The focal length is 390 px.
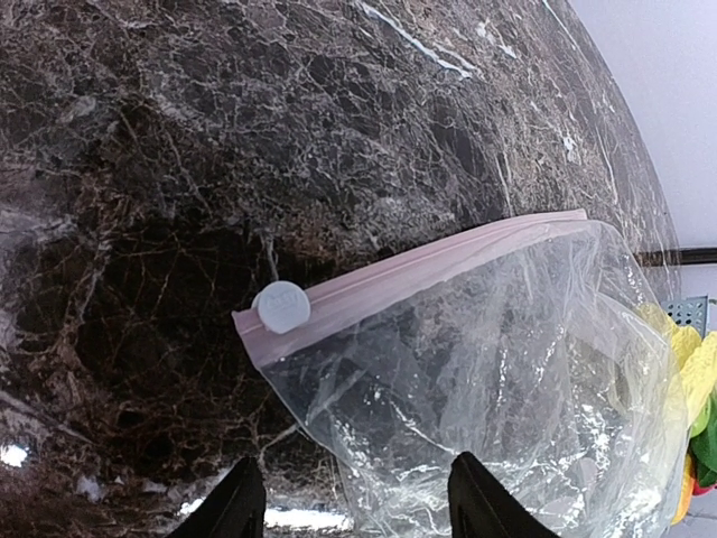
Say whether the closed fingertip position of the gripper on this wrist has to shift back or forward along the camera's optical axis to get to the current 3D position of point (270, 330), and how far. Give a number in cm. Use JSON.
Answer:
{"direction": "forward", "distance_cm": 1.9}

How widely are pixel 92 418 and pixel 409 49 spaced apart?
0.618 ft

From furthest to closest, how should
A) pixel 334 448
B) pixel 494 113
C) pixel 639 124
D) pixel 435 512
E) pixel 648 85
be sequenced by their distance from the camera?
1. pixel 639 124
2. pixel 648 85
3. pixel 494 113
4. pixel 435 512
5. pixel 334 448

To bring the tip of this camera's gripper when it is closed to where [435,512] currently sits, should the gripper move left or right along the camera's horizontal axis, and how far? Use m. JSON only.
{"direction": "right", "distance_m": 0.038}

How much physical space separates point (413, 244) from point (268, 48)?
9.3 cm

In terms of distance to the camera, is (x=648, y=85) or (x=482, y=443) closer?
(x=482, y=443)

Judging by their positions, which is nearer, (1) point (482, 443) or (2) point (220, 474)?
(2) point (220, 474)

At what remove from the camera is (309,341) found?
0.391ft

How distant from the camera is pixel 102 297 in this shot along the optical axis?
0.289 feet

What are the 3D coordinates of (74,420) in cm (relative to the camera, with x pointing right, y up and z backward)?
(-7.4, -4.1, -8.0)

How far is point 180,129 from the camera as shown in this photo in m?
0.101

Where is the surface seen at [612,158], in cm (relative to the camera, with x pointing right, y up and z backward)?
(27.6, 11.7, -32.5)

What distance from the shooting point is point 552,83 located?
0.814ft

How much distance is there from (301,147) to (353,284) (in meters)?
0.049

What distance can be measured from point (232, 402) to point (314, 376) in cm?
2.9

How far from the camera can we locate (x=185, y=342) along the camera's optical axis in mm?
101

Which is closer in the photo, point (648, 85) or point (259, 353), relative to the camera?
point (259, 353)

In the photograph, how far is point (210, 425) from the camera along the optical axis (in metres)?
0.103

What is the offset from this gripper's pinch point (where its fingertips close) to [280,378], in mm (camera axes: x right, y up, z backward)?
(-24, 20, -24)

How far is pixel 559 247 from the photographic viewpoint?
216 millimetres

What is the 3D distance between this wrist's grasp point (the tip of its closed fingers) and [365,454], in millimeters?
43

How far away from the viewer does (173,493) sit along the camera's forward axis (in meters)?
0.094

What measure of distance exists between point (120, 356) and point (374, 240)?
0.094 metres

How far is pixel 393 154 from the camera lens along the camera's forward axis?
0.483ft

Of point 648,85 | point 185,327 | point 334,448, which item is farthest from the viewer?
point 648,85

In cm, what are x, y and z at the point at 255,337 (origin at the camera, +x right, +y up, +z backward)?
(-2.7, -1.9, -10.8)

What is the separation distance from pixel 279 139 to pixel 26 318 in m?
0.094
